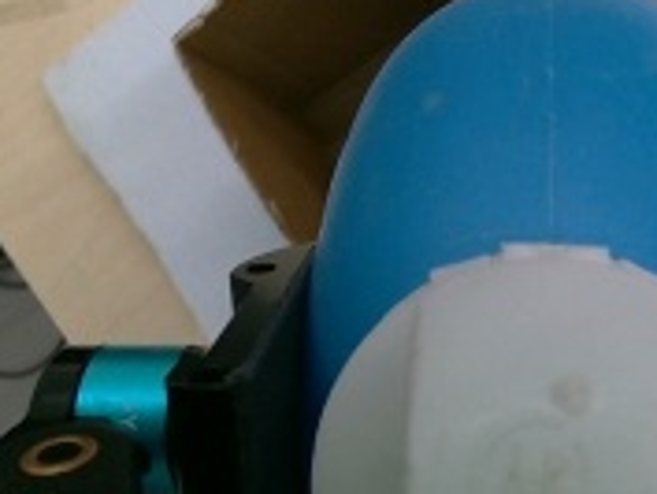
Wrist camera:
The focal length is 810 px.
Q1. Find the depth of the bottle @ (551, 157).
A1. ~8.0cm.

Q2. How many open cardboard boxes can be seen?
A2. There is one open cardboard box.

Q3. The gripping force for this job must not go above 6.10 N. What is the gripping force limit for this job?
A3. The gripping force limit is 6.10 N.

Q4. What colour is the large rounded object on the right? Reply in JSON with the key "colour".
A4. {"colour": "blue"}

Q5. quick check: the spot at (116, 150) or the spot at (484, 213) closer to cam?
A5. The spot at (484, 213).

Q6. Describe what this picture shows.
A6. A close-up from a gripper camera shows a rounded blue object with a whitish end beside black and teal gripper parts, with an open cardboard box and a pale wooden surface behind.

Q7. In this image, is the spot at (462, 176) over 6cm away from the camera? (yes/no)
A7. Yes.

